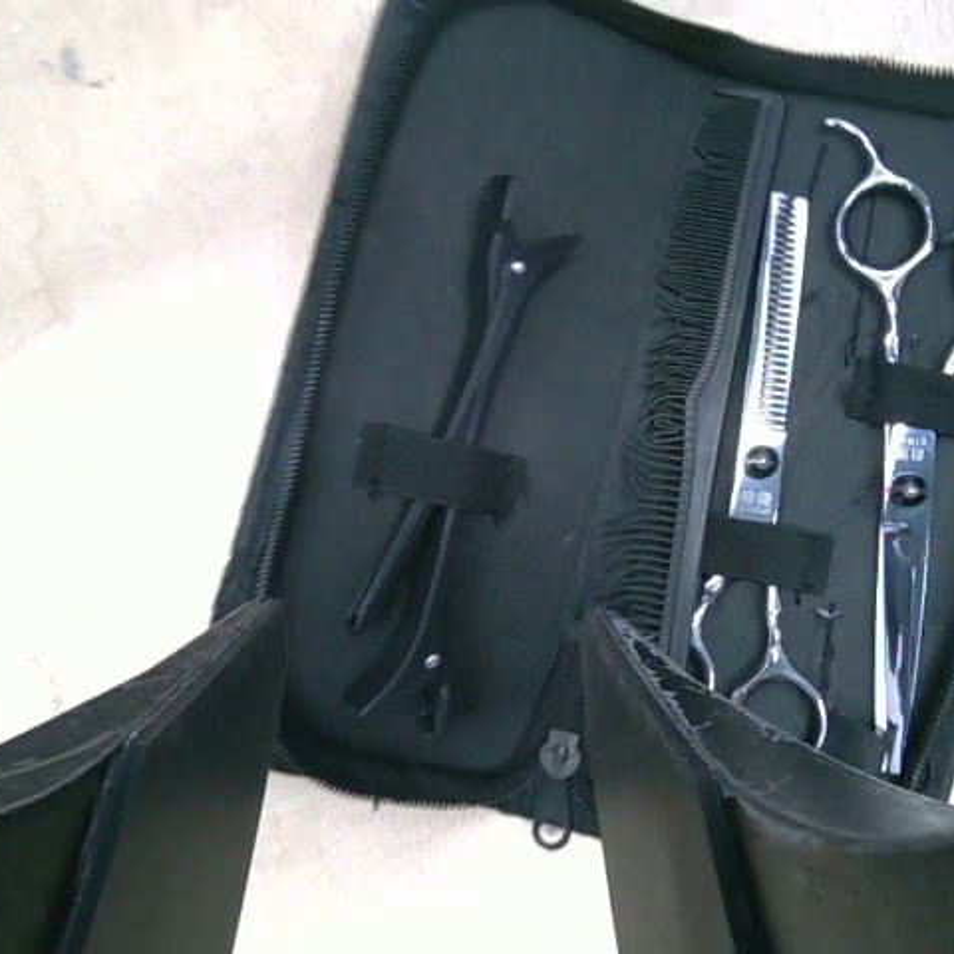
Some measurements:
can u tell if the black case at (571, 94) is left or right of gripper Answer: Right
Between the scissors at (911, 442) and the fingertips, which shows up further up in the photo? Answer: The scissors at (911, 442)
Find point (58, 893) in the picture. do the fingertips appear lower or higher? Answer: Higher
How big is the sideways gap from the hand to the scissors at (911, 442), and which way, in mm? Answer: 119 mm right
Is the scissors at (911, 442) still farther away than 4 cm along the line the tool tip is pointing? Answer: Yes
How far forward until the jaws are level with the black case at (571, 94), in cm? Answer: 14.0 cm
